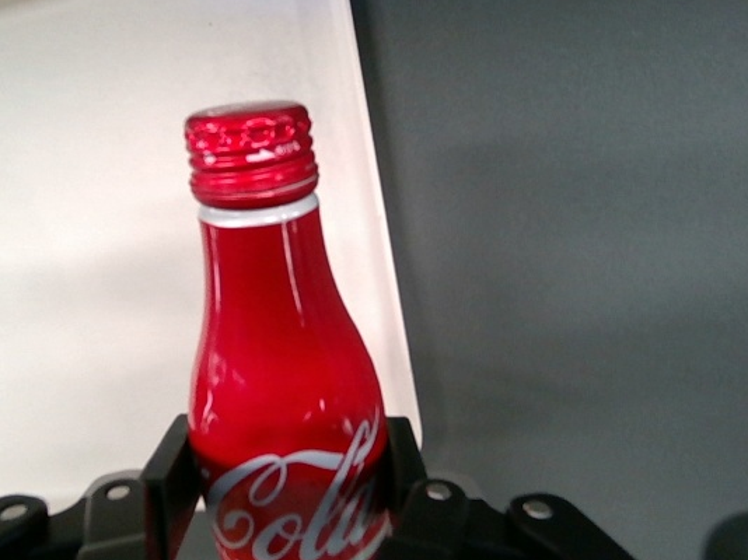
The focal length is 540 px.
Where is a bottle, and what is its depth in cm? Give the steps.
Position in the image: (287, 416)
Edge pixels: (198, 352), (363, 344)
Size in the image = sqrt((363 - 198)**2 + (352 - 344)**2) = 165 px
Real size ~ 3.6 cm
Distance = focal length * real size / size in the image = 540 * 3.6 / 165 = 11.8 cm
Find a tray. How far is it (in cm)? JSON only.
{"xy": [35, 249], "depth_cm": 27.6}
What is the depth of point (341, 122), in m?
0.24
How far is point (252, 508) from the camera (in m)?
0.11
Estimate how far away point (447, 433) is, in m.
0.26
